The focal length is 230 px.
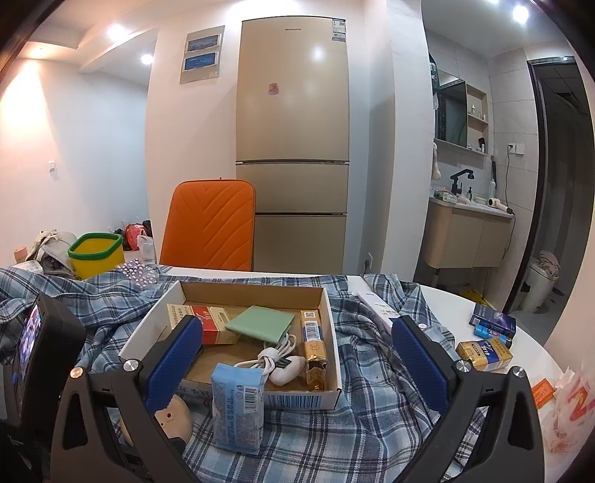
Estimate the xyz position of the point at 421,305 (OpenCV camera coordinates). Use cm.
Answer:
(20.3, 9.1, 32.8)

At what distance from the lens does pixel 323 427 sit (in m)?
0.160

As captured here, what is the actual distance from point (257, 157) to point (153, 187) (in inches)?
43.26

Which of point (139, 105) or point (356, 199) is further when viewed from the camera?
point (139, 105)

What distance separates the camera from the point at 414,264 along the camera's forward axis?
122.9 cm

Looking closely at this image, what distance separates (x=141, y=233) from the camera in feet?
7.566

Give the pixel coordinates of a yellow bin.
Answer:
[97, 255]

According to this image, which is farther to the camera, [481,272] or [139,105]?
[139,105]

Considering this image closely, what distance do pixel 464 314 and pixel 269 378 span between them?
0.358 meters

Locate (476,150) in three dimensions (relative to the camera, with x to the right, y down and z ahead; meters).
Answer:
(1.449, -0.812, 1.286)

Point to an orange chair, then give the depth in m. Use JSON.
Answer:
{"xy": [209, 226], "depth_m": 0.647}

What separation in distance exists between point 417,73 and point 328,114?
24.39 inches

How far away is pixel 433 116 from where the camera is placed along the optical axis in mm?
913

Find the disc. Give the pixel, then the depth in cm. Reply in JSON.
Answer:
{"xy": [174, 414], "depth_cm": 14.9}

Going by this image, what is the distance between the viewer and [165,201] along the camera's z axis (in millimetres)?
1539

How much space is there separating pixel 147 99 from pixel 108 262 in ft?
5.611

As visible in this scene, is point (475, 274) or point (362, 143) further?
point (475, 274)

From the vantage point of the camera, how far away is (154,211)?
156.7 cm

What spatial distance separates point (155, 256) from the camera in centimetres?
204.7

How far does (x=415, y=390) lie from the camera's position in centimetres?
19.0

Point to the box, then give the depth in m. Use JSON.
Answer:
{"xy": [297, 399], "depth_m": 0.176}
